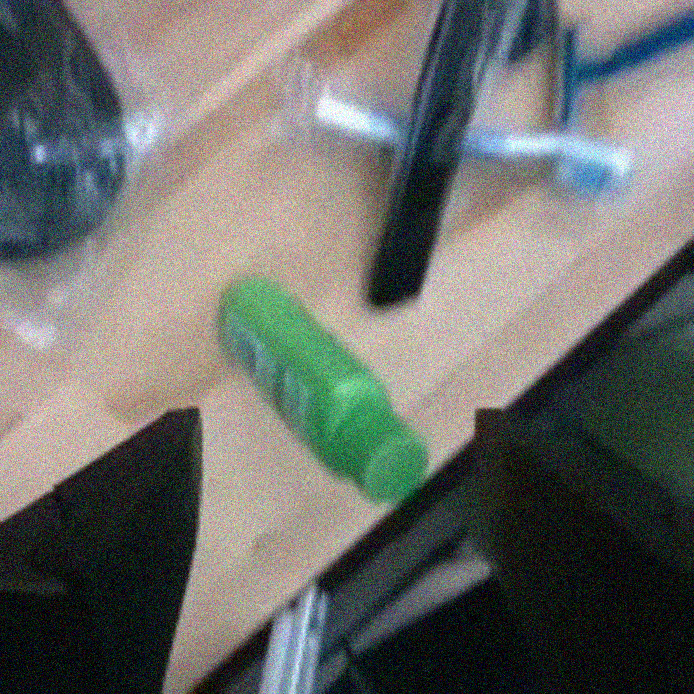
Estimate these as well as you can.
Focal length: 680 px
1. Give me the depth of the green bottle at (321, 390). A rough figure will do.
202 mm
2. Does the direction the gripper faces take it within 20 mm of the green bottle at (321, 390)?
no
